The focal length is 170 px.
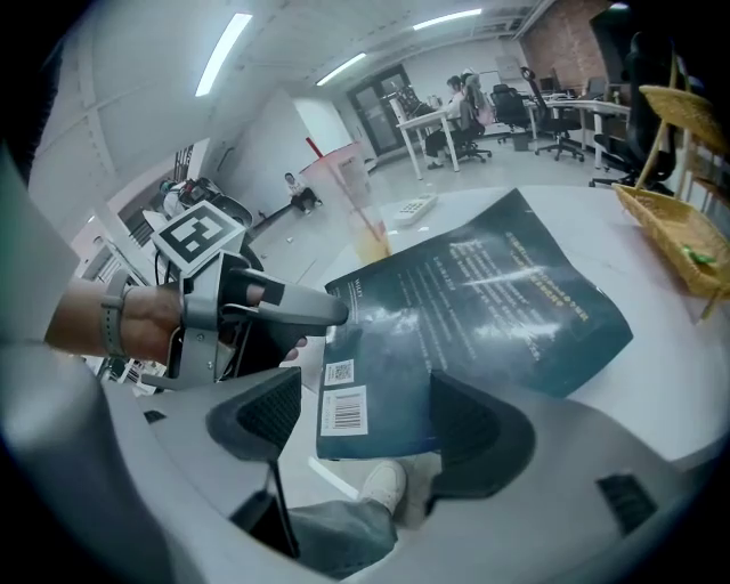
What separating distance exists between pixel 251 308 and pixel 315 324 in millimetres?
55

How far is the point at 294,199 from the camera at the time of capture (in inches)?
141.36

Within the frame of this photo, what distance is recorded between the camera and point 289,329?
16.7cm

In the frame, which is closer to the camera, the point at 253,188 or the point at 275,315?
the point at 275,315

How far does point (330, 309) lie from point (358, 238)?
0.150 meters

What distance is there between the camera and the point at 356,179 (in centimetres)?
20.3

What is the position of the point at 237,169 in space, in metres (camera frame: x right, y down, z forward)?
(-3.780, -3.541, 3.789)

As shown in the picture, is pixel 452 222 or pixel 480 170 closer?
pixel 452 222

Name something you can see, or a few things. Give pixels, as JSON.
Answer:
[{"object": "barcode", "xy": [345, 412]}, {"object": "book", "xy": [502, 307]}]

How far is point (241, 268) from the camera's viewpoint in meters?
0.119

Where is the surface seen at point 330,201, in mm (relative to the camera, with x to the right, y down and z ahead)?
(-48, -121, 222)

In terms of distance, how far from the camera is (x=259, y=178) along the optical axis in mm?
3876

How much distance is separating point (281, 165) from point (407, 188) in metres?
3.494

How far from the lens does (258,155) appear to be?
337.1 centimetres

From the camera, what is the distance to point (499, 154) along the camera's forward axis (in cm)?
176.0

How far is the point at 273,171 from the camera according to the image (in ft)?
11.927

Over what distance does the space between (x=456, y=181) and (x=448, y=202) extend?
1739 millimetres
